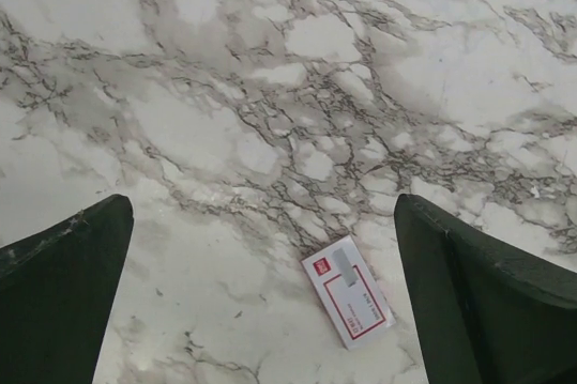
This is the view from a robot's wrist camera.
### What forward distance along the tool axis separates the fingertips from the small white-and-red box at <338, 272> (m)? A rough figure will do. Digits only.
0.06

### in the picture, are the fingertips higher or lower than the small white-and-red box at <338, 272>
higher

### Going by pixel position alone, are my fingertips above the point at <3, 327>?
yes

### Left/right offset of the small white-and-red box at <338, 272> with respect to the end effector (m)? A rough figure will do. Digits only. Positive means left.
-0.04

